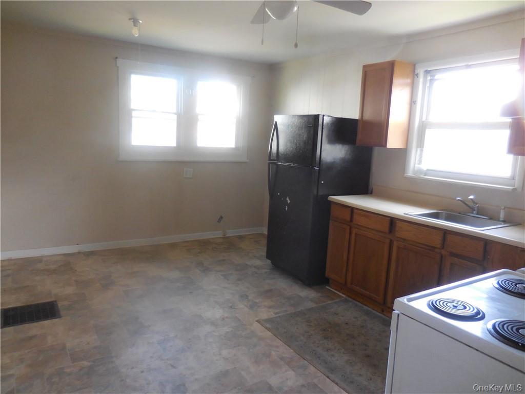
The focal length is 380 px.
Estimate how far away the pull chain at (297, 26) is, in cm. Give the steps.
Edge pixels: (297, 6), (296, 48)
Actual size ≈ 25.1 cm
Apparent size = √((297 - 296)² + (48 - 6)²) = 42 px
Depth = focal length × actual size / apparent size = 380 × 25.1 / 42 = 227.1 cm
